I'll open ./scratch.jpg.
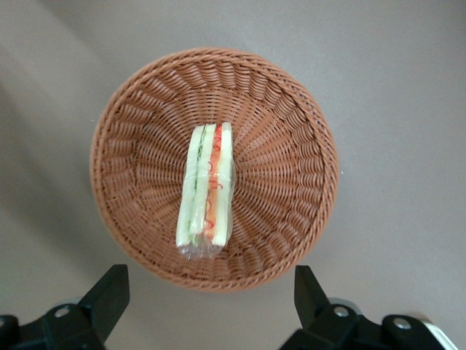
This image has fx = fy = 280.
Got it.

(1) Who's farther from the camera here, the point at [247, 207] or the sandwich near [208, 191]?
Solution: the point at [247, 207]
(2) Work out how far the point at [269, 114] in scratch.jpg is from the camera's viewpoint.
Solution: approx. 35.3 centimetres
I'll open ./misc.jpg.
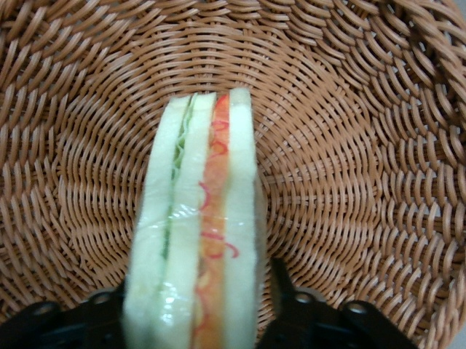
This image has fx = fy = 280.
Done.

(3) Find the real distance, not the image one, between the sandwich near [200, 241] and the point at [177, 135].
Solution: approx. 5.3 centimetres
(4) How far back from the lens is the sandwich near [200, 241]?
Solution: approx. 10.0 centimetres
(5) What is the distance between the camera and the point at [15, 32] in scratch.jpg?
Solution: approx. 36.0 centimetres
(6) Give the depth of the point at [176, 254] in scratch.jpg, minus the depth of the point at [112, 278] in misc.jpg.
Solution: 18.4 centimetres
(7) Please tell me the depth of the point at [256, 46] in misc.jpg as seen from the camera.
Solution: approx. 16.5 centimetres
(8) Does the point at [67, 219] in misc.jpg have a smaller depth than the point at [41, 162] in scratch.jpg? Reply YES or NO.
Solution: YES
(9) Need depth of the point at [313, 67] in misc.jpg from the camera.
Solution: approx. 16.5 centimetres
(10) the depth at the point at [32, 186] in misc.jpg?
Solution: approx. 18.3 centimetres
